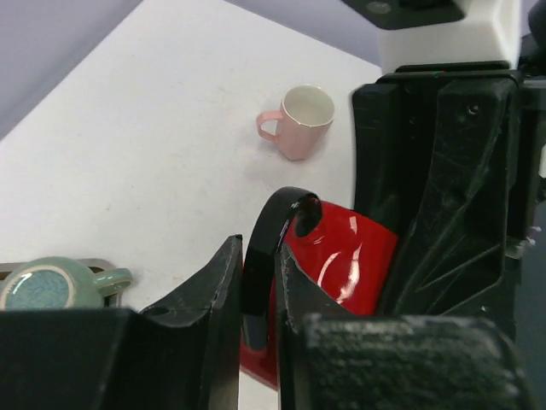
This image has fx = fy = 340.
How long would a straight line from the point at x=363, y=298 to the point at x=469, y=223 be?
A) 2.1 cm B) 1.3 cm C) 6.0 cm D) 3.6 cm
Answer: C)
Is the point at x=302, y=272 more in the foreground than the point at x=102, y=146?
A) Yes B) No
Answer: A)
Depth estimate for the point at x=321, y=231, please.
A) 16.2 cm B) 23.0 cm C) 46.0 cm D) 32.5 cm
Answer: A)
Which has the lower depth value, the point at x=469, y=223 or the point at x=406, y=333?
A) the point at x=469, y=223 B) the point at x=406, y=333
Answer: B)
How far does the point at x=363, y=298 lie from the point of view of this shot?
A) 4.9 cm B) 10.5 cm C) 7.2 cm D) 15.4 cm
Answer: D)
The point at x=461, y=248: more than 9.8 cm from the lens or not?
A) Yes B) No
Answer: A)
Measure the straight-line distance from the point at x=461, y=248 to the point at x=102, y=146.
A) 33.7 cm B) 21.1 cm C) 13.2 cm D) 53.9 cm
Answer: D)
